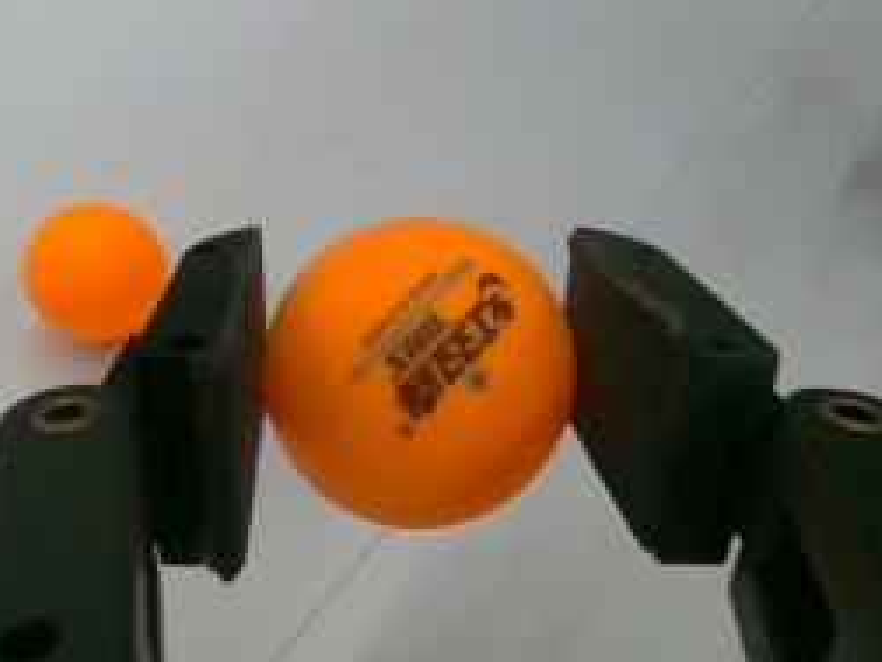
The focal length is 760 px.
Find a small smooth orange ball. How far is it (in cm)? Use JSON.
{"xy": [96, 257], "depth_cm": 20.6}
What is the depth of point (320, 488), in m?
0.11
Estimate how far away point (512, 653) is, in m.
0.19
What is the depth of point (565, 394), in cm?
10.8
